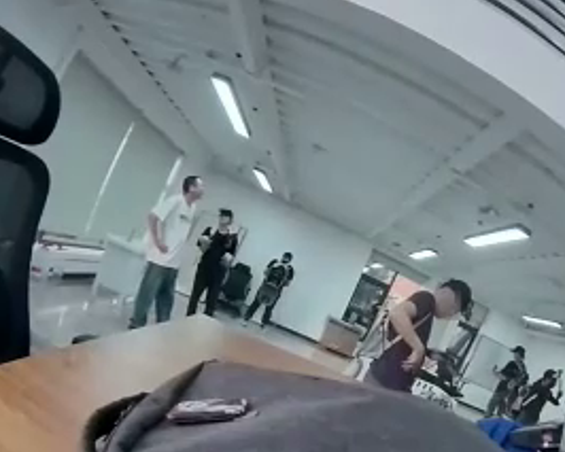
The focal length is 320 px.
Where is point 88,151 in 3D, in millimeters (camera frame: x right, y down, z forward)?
(-2552, -1081, 4272)

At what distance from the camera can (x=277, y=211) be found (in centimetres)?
549.1

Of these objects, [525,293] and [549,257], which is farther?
[525,293]

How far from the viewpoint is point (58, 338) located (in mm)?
2499

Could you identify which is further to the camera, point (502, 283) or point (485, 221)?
point (502, 283)

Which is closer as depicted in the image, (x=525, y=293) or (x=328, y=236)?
(x=525, y=293)

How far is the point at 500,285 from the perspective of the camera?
13.044 ft

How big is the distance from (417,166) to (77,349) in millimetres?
3469

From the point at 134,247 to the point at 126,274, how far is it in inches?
14.76

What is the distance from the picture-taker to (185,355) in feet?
1.982

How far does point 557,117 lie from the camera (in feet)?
4.792

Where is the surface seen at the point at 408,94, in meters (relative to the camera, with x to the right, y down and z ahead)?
(0.930, -1.080, 2.453)

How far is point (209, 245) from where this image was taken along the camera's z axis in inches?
178.60

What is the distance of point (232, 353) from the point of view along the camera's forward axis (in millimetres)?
728

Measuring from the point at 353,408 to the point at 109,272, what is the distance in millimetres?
4690

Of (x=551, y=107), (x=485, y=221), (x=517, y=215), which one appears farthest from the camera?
(x=485, y=221)

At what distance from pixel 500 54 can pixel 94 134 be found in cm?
448.7

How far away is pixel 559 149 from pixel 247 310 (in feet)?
14.843

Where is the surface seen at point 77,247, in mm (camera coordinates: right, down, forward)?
(-2905, 148, 4442)

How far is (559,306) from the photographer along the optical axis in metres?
3.324

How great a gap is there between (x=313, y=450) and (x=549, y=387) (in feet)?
12.858

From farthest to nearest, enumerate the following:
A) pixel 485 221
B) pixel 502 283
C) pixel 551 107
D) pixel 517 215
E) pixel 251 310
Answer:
pixel 251 310 → pixel 502 283 → pixel 485 221 → pixel 517 215 → pixel 551 107

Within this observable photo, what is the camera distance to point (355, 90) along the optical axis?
9.158ft
